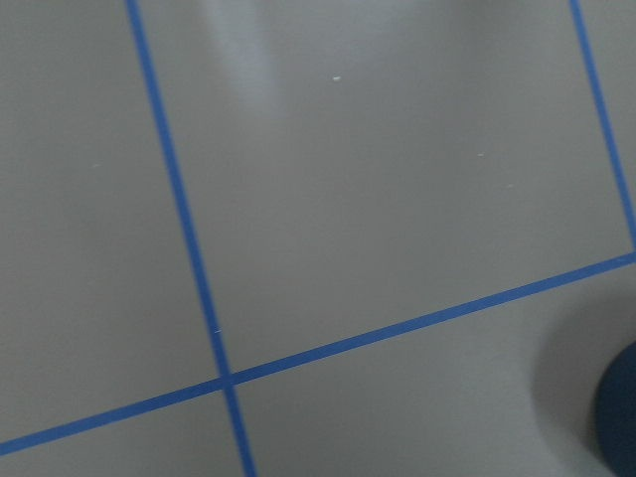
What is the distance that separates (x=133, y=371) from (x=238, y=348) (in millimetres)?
87

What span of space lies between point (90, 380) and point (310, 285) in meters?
0.197

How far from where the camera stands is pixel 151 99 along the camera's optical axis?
38.9cm

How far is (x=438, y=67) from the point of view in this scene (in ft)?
1.376

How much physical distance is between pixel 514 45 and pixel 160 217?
357 mm

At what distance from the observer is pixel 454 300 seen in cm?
41.8

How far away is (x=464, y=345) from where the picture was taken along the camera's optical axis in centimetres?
41.8

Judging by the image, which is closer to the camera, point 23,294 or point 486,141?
point 23,294

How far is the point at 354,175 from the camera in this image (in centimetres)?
40.9

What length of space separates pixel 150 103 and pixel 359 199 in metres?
0.195

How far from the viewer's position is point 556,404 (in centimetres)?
42.8

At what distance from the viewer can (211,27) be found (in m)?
0.395

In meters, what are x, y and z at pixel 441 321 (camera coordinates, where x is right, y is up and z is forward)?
(0.112, -0.073, 0.416)

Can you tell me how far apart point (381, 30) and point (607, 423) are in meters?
0.407

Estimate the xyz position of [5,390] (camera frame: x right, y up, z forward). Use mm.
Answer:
(-253, -121, 372)

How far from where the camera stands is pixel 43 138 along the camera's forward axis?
378 mm

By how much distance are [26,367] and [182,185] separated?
0.638ft

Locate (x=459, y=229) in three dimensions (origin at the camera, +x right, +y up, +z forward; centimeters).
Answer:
(12.9, 1.0, 42.0)

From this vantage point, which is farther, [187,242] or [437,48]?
[437,48]

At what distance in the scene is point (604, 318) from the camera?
0.436m
